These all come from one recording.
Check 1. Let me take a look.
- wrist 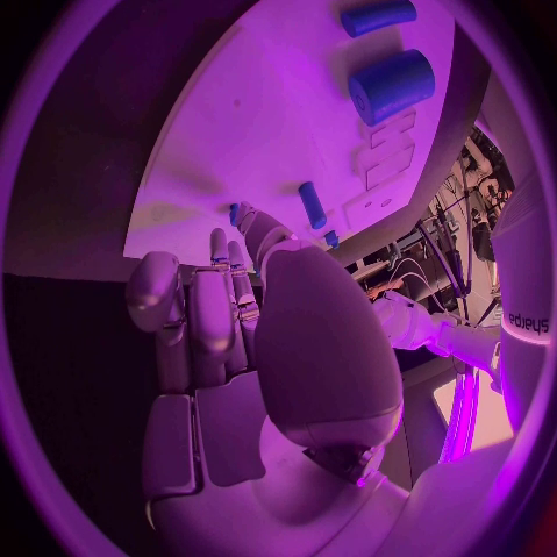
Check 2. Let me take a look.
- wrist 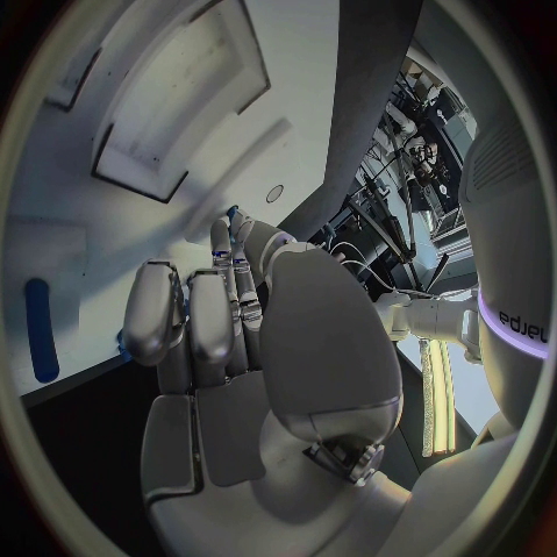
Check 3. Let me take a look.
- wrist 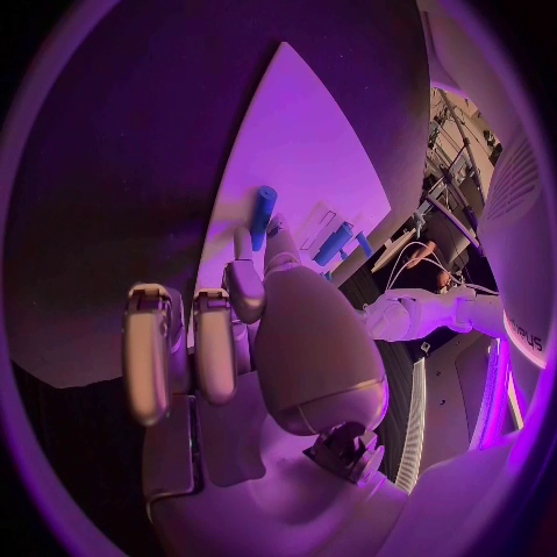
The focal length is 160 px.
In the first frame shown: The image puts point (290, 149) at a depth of 11.7 centimeters.
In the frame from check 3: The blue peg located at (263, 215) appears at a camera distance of 11.0 centimeters.
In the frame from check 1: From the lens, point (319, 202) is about 14.0 centimeters away.
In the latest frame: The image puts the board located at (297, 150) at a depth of 9.9 centimeters.
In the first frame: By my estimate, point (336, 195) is 19.5 centimeters from the camera.
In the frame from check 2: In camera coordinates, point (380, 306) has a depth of 38.5 centimeters.
